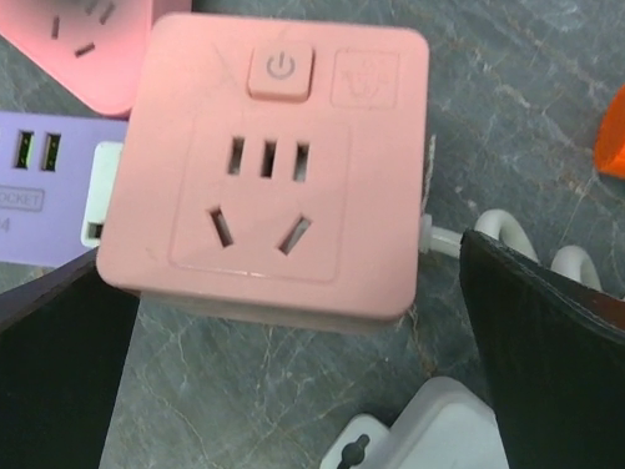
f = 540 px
In a depth map from this camera where larger values mean farther, would the pink cube socket adapter have a larger value than the purple power strip? Answer: No.
Which way should the camera pan to push the purple power strip out of the frame as quickly as possible: right or left? Answer: Right.
If I exchange the positions of the pink cube socket adapter and the purple power strip, which way does the pink cube socket adapter travel in this photo, left or right? Answer: Left.
